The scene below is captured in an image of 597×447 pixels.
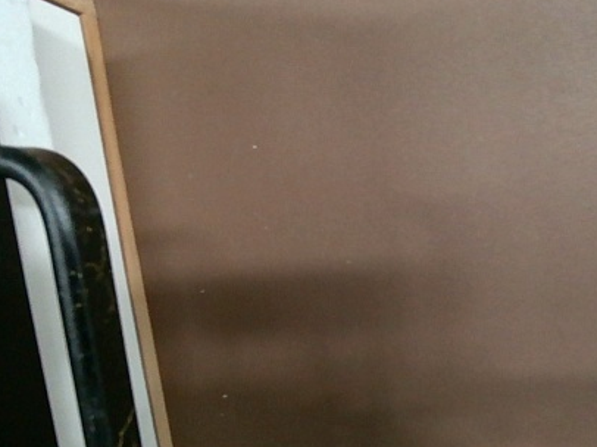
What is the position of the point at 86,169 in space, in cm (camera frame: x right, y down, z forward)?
(-9.7, -2.4, 26.9)

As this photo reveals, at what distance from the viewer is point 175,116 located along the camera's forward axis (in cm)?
28.6

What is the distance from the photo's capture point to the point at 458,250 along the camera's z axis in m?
0.25

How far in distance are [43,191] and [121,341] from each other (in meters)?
0.04

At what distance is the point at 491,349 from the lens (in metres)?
0.25

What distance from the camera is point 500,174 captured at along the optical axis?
24.5 cm

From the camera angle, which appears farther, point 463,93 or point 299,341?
point 299,341

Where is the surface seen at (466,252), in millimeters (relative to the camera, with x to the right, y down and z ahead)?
(75, 13, 251)

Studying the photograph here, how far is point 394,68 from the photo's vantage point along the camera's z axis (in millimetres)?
255

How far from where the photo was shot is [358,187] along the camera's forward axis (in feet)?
0.86

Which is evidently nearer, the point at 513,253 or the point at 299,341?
the point at 513,253

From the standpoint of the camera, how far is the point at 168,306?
295mm

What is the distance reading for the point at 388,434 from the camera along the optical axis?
10.53 inches

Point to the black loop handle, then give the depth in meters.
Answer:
(74, 302), 0.122 meters

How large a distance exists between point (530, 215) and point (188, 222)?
0.528ft

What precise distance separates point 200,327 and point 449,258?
129 mm

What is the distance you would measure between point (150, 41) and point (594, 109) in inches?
8.02
